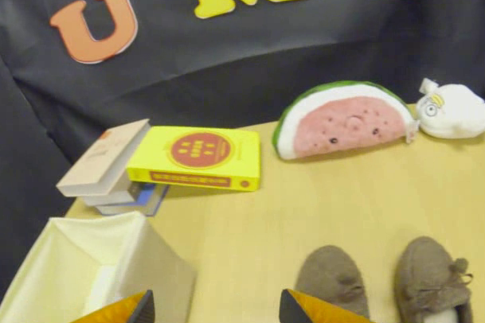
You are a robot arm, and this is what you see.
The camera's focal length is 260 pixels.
Starting above the watermelon-slice plush at 349,114, does the gripper need to move right in the image to reach the small white plush at 437,113?
A. yes B. no
A
Swinging the camera left or right: which one points it more away from the watermelon-slice plush at 349,114?
A. right B. left
B
In image coordinates where x increases rightward, what sign, positive or negative, does the horizontal displacement from the small white plush at 437,113 to the yellow book at 186,157 have?
A. positive B. negative
B
